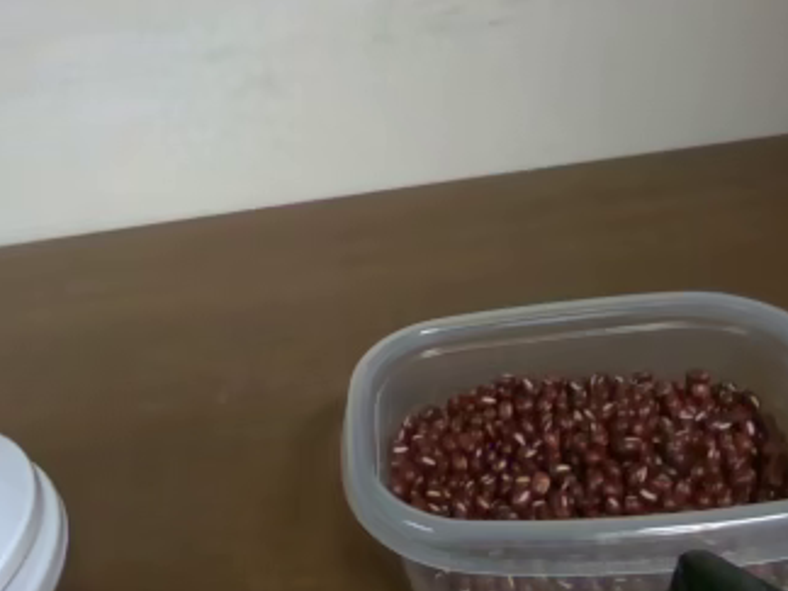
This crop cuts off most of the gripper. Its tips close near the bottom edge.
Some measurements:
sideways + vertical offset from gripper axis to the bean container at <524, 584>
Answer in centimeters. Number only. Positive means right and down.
[6.9, 10.3]
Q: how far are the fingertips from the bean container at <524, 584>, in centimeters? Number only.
16.2
